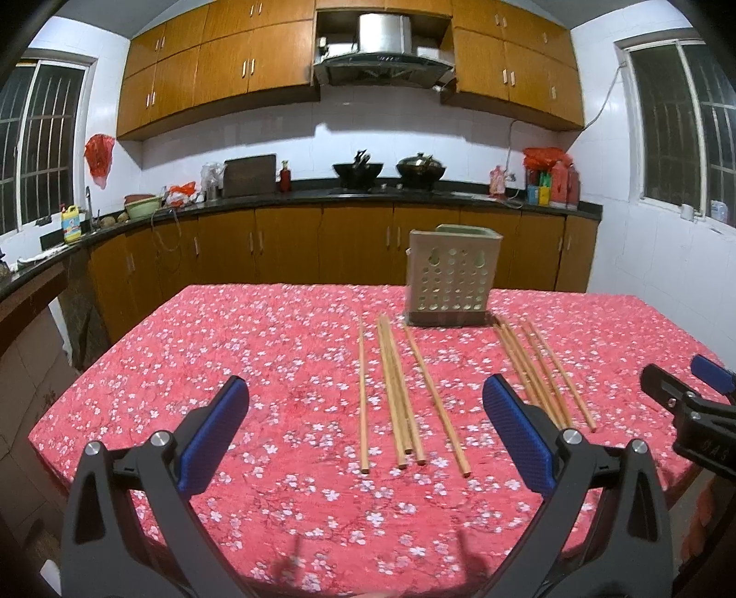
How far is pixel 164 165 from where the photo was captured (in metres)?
1.71

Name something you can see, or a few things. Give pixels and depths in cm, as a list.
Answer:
- red floral tablecloth (229,368): 31.4 cm
- beige perforated utensil holder (448,275): 39.0 cm

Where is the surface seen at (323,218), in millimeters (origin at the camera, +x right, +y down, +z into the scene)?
(-232, -432, 1446)

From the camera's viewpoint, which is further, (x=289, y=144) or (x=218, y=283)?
(x=289, y=144)

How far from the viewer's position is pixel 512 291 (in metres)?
0.55

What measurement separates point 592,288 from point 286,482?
2287 mm

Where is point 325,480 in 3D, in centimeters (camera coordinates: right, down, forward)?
(-3.2, 14.1, 18.8)

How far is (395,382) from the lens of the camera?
303mm

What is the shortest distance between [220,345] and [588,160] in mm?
2466

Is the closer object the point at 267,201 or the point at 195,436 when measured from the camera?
the point at 195,436

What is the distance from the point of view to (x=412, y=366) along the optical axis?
33.0cm

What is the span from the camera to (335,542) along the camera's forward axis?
0.455 feet

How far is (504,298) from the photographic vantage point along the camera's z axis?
52.2 centimetres

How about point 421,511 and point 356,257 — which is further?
point 356,257

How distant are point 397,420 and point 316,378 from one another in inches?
4.24

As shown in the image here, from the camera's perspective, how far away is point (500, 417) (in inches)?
3.73

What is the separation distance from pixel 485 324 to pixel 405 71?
5.722ft

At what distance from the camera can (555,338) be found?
14.96 inches
